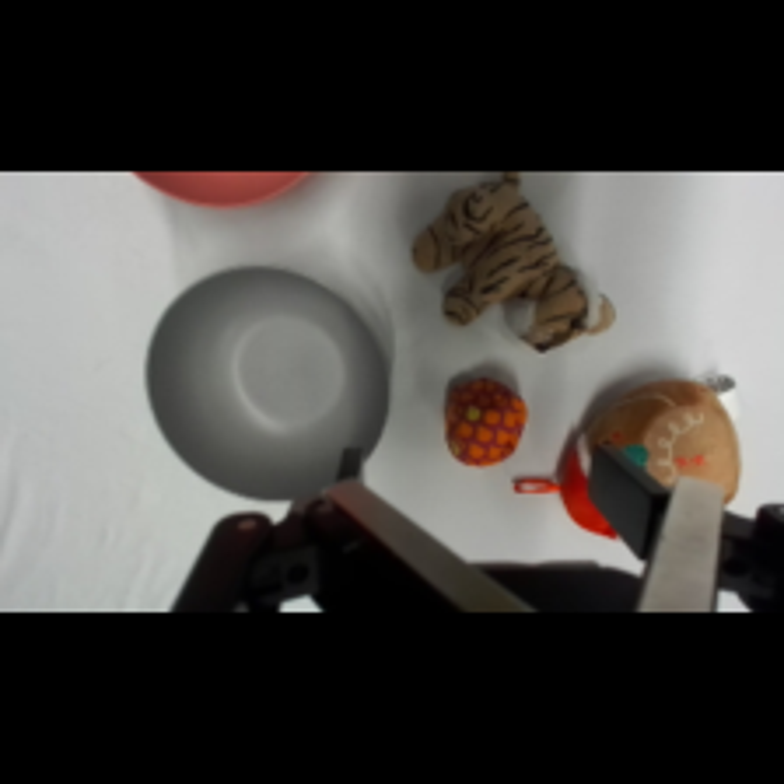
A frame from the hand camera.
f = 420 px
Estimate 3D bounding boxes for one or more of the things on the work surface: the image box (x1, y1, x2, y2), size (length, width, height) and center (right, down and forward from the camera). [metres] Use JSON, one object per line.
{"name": "tiger plush toy", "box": [413, 172, 616, 354], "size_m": [0.131, 0.090, 0.076], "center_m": [0.082, -0.076, 0.299]}
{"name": "orange patterned ball", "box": [448, 378, 528, 469], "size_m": [0.062, 0.056, 0.056], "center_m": [0.069, 0.020, 0.336]}
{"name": "gray bowl", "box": [147, 270, 388, 500], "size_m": [0.170, 0.166, 0.054], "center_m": [-0.093, -0.005, 0.338]}

